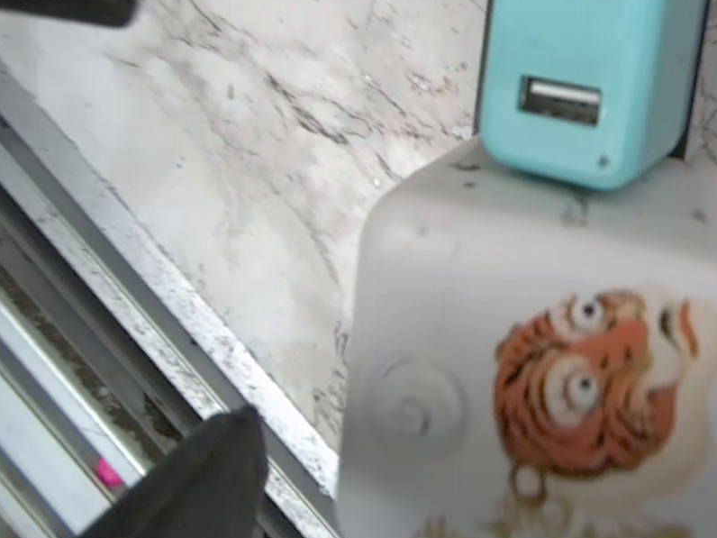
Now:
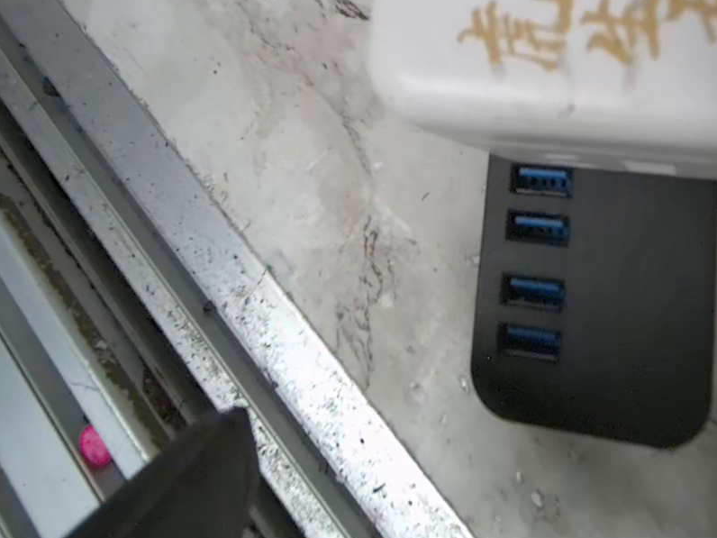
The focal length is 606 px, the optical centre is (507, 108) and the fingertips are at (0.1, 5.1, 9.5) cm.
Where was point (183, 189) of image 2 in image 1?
[159, 262]
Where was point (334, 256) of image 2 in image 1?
[308, 349]
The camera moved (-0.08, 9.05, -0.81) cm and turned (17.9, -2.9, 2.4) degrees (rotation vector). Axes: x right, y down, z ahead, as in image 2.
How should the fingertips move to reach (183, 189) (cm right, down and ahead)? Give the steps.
Same point in image 1: (159, 262)
Lens distortion: small
Without the rotation = (159, 262) rotated by (-17.9, 2.9, -2.4) degrees = (164, 497)
Disparity in y = 497 − 189 = 308 px
Pixels from centre = 497 − 108 = 389 px
Depth = (focal length × move down − pixels from centre × move ahead) / disparity = (606 × 9.05 − 389 × (-0.81)) / 308 = (5484.3 − (-315.09)) / 308 = 5799.39 / 308 = 18.8 cm
Right of the camera = (x − centre x) × depth / focal length = (183 − 507) × 18.8 / 606 = -10.1 cm
Down from the camera = (y − centre y) × depth / focal length = (189 − 108) × 18.8 / 606 = 2.5 cm
Offset = (right, down, depth) − fingertips = (-10.1, 2.5, 18.8) − (0.1, 5.1, 9.5) = (-10.2, -2.6, 9.3) cm
Would the fingertips close on that exact spot? no
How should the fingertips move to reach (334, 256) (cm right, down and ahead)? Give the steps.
Same point in image 1: (308, 349)
Lens distortion: small
Without the rotation = (308, 349) rotated by (-17.9, 2.9, -2.4) degrees = (321, 612)
Disparity in y = 612 − 256 = 356 px
Pixels from centre = 612 − 108 = 504 px
Depth = (focal length × move down − pixels from centre × move ahead) / disparity = (606 × 9.05 − 504 × (-0.81)) / 356 = (5484.3 − (-408.24)) / 356 = 5892.54 / 356 = 16.6 cm
Right of the camera ≈ -4.7 cm
Down from the camera ≈ 3.8 cm
Offset = (right, down, depth) − fingertips = (-4.7, 3.8, 16.6) − (0.1, 5.1, 9.5) = (-4.8, -1.3, 7.1) cm
Would the fingertips close on that exact spot? no
